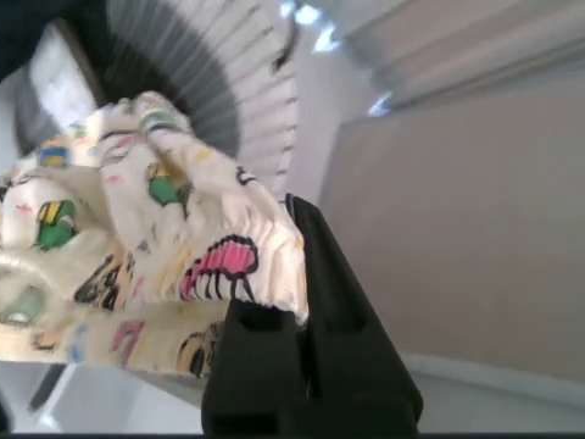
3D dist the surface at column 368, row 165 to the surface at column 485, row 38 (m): 0.632
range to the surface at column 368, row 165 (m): 1.302
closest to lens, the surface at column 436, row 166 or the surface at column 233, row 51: surface at column 233, row 51
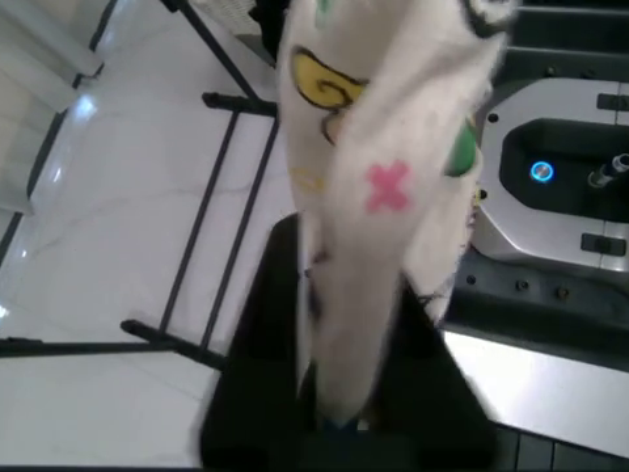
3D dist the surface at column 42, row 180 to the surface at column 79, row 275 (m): 0.411
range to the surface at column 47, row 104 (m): 1.374
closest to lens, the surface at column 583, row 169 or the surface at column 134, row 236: surface at column 583, row 169
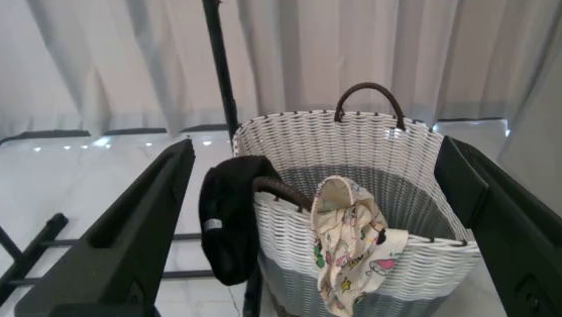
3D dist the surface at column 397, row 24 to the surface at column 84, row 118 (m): 1.495
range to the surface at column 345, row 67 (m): 1.409
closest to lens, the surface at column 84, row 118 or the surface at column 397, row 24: surface at column 397, row 24
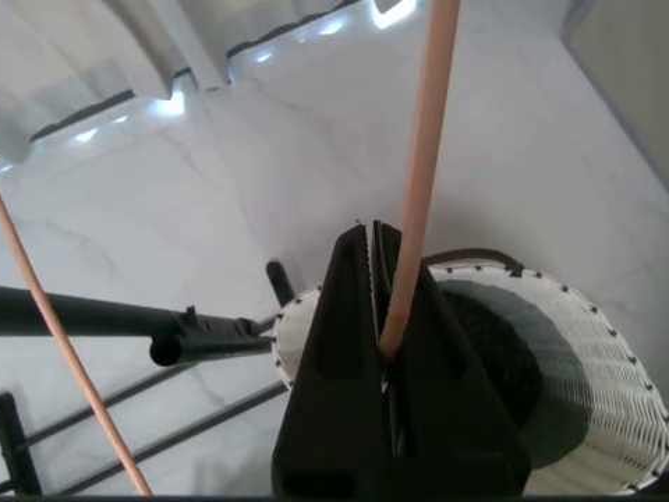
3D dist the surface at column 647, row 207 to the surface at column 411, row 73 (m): 0.656
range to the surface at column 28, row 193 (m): 1.151
